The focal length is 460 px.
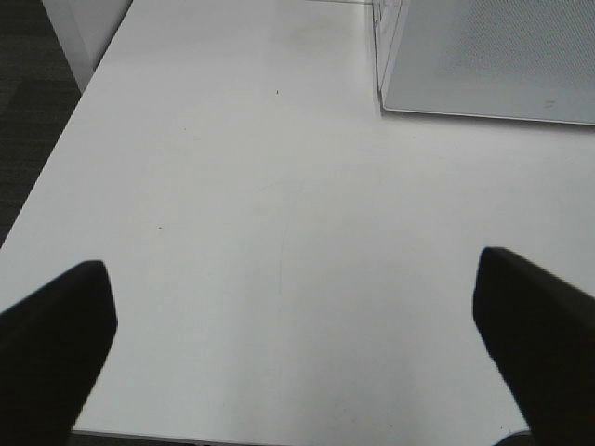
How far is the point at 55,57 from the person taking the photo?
1.872 meters

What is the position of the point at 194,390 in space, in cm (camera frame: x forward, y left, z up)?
(36.2, 7.9, -14.8)

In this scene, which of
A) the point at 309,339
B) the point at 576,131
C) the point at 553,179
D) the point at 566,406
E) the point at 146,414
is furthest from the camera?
the point at 576,131

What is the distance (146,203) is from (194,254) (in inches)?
3.21

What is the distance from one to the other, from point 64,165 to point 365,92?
14.31 inches

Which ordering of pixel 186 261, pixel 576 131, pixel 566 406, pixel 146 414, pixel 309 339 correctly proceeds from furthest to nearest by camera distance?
pixel 576 131, pixel 186 261, pixel 309 339, pixel 146 414, pixel 566 406

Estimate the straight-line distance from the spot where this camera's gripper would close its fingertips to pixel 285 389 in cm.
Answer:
27.0

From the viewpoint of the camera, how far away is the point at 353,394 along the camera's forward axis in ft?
1.196

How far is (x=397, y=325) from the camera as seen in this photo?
40.0cm

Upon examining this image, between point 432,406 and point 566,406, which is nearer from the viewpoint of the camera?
point 566,406

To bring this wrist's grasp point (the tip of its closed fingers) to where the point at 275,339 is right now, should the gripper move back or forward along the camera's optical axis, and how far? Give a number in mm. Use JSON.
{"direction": "forward", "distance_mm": 268}

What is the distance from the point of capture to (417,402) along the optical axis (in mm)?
362

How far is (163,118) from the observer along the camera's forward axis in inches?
21.45

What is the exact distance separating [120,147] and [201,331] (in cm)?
24.1

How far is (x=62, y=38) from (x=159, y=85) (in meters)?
0.120

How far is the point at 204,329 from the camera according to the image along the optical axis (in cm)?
39.2

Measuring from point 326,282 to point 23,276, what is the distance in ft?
0.893

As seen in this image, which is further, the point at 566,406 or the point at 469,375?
the point at 469,375

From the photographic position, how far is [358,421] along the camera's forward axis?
353mm

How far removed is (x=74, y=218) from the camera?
1.489 feet

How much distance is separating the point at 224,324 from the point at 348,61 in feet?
1.301

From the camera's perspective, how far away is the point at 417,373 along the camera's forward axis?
37.6 cm

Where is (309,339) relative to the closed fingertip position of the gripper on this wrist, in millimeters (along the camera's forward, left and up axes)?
(269, -11, -84)

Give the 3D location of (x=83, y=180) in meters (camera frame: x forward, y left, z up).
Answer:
(0.483, 0.222, 0.023)

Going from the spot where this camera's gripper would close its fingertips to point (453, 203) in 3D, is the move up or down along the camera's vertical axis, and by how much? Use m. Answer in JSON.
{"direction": "up", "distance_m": 0.030}

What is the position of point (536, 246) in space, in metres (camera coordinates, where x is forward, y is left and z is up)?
(0.454, -0.237, -0.043)

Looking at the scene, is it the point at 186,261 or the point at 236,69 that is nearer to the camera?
the point at 186,261
